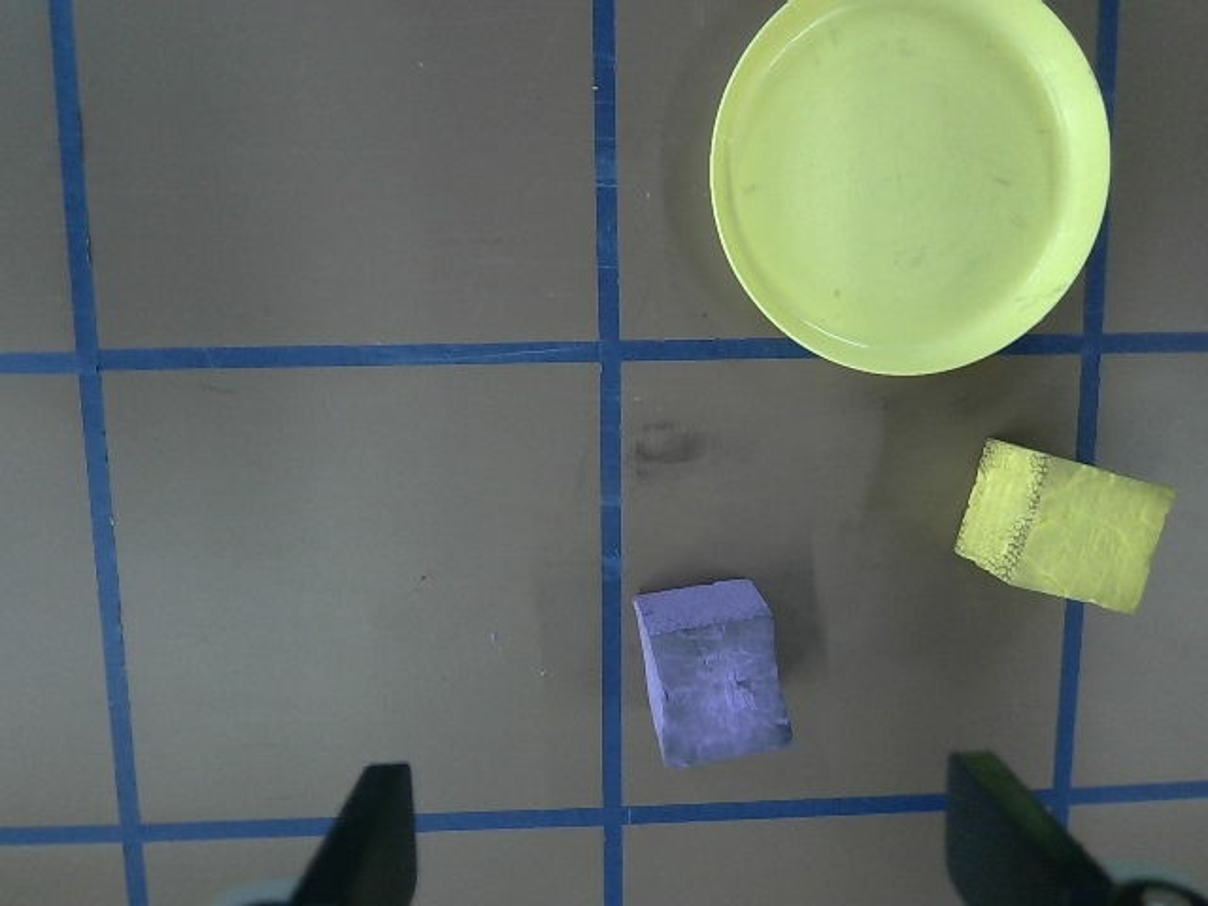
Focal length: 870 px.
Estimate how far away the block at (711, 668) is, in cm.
39.2
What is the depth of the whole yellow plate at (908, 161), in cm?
39.9
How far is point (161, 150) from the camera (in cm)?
39.1
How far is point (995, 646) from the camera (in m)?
0.445
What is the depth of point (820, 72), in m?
0.397
